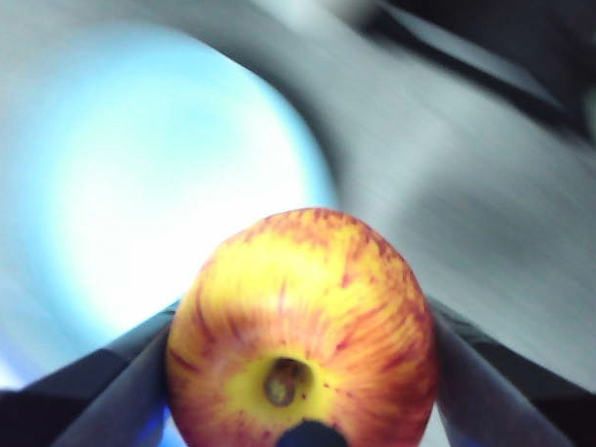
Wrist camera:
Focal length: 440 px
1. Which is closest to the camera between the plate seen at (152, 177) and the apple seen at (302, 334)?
The apple sits closer.
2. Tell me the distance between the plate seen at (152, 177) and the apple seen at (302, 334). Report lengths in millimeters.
It comes to 206 millimeters.
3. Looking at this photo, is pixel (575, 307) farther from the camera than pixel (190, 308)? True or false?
True
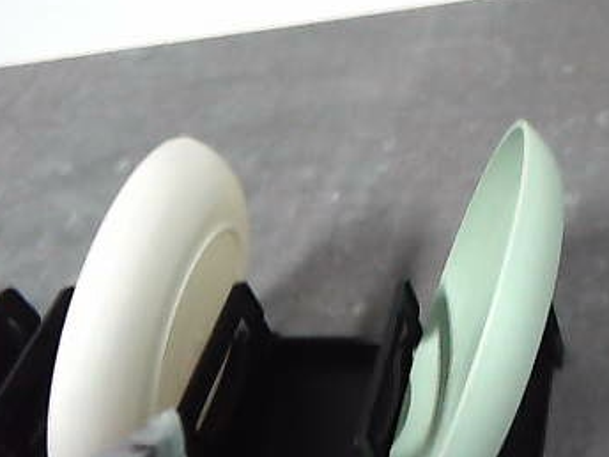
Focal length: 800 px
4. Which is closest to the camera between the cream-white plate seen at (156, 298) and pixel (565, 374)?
The cream-white plate seen at (156, 298) sits closer.
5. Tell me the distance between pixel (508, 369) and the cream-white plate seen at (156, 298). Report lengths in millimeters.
It comes to 160 millimeters.
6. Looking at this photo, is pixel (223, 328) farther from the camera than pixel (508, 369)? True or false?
True
